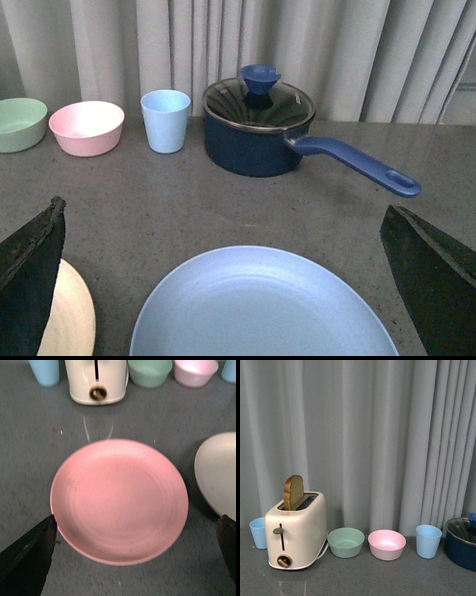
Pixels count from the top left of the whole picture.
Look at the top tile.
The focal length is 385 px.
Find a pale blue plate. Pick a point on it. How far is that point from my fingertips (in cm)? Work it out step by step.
Where the fingertips would meet: at (218, 216), depth ≈ 10.0 cm
Pale blue plate: at (264, 302), depth ≈ 37.3 cm
Forward = object depth − fingertip depth = 37.3 − 10.0 = 27.3 cm
Right of the fingertips ≈ 6.7 cm
Down from the fingertips ≈ 14.7 cm
Distance = √(forward² + right² + down²) = √(27.3² + 6.7² + 14.7²) = 31.7 cm
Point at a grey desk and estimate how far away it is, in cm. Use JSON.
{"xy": [170, 194], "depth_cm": 51.8}
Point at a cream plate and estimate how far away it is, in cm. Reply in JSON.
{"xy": [75, 318], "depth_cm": 33.6}
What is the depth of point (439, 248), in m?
0.080
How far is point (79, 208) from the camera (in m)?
0.492
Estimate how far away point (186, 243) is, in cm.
44.6
